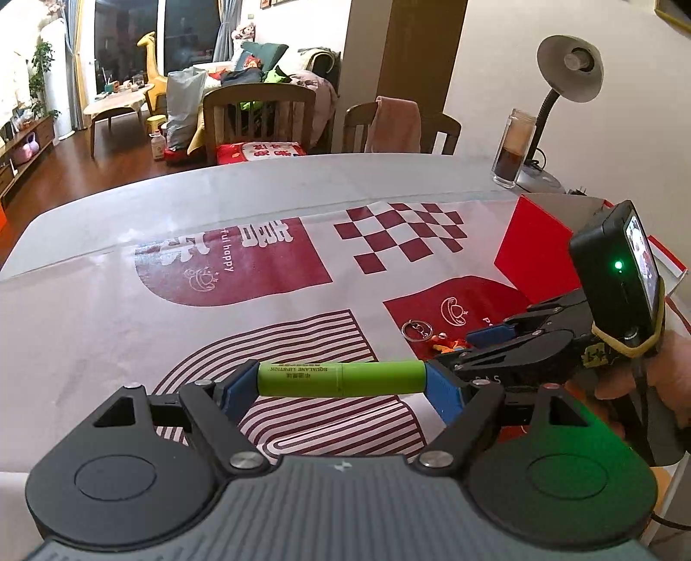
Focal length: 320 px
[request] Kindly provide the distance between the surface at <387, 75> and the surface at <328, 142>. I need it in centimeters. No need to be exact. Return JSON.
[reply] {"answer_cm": 66}
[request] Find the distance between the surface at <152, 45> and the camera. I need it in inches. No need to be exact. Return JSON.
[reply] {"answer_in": 109}
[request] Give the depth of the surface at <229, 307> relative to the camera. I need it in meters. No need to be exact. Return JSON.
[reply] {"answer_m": 0.30}
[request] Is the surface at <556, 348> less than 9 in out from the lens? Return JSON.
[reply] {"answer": true}
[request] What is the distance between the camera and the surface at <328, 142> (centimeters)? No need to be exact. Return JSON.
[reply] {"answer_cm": 201}
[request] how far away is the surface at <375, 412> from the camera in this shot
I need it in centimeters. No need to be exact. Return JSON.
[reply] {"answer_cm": 23}
